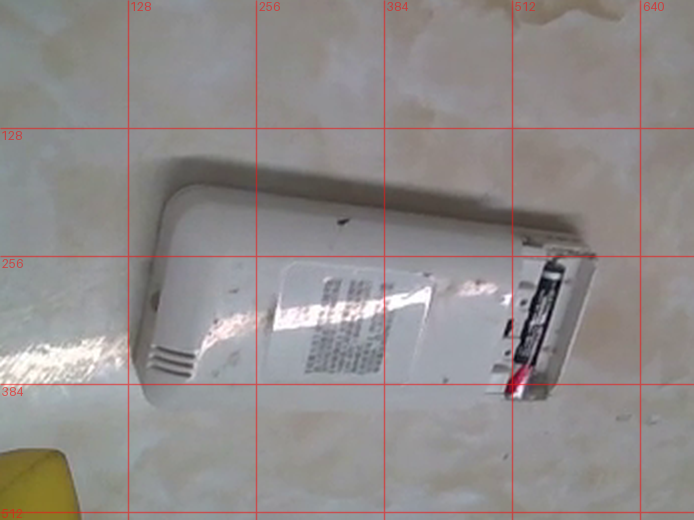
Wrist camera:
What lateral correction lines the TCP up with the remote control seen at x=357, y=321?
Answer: left 1.5 centimetres
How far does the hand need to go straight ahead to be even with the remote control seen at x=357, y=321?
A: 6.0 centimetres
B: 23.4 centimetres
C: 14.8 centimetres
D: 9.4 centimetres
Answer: D: 9.4 centimetres
